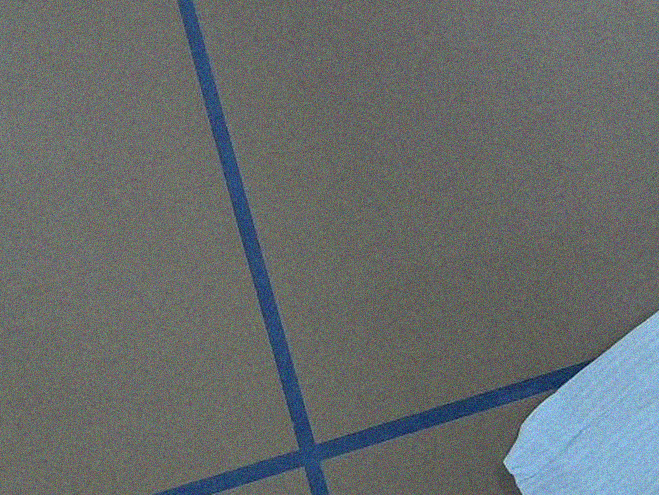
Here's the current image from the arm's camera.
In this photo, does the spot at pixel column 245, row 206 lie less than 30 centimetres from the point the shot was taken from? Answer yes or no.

No

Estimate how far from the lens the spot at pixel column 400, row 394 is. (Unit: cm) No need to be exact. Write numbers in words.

Thirty-nine centimetres

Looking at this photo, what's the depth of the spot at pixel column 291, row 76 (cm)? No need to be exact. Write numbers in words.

Forty-three centimetres

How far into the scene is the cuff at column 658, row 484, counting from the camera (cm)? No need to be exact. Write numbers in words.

Thirty-six centimetres

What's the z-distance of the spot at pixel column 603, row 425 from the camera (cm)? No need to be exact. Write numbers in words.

Thirty-seven centimetres

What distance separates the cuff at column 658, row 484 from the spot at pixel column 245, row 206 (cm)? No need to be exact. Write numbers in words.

Thirty centimetres

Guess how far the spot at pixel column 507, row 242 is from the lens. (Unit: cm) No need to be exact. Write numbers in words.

Forty centimetres

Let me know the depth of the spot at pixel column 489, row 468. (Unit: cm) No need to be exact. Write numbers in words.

Thirty-seven centimetres

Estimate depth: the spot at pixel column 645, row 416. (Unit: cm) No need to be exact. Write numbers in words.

Thirty-seven centimetres

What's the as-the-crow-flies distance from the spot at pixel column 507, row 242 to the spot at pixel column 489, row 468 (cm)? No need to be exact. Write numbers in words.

Fourteen centimetres

